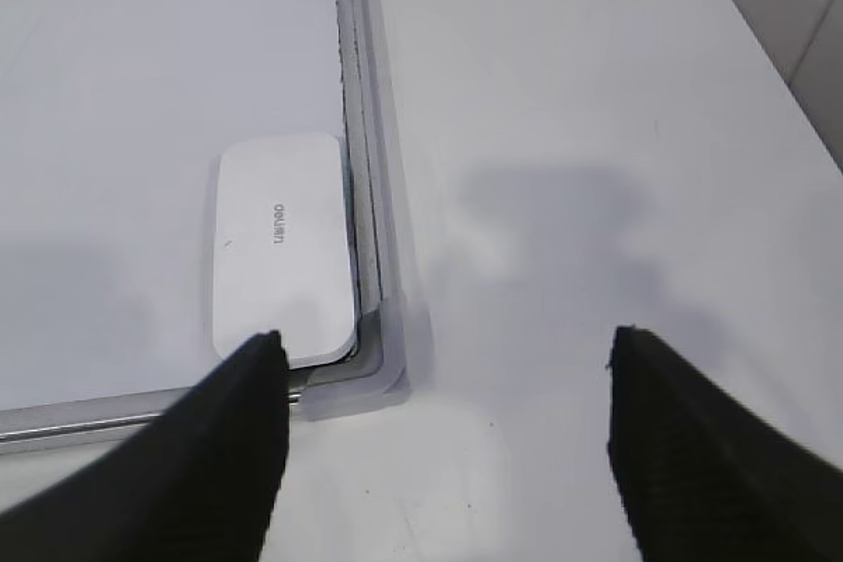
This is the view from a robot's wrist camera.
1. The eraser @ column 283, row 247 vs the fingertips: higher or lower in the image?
Higher
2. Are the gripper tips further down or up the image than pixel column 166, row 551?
Up
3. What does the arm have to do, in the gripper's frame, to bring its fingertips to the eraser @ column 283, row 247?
Left by 7.2 cm, down by 6.6 cm, forward by 18.8 cm
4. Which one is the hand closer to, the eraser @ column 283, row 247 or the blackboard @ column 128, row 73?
The eraser
